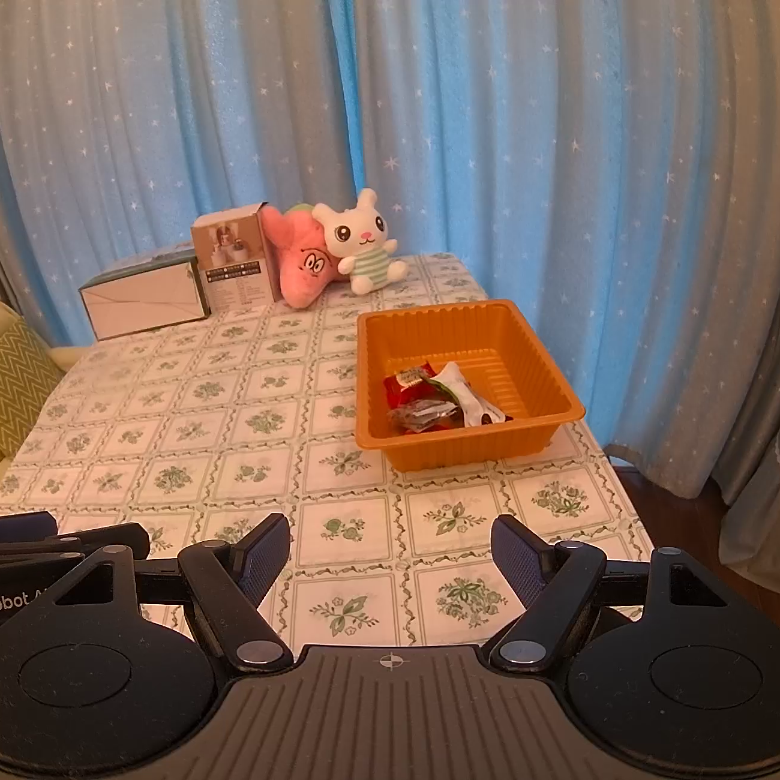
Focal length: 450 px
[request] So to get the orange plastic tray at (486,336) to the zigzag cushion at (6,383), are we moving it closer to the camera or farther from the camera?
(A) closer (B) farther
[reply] (B) farther
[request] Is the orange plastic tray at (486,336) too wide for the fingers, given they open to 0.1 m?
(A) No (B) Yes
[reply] (B) Yes
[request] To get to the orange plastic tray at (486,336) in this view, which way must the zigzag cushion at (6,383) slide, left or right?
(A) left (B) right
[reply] (B) right
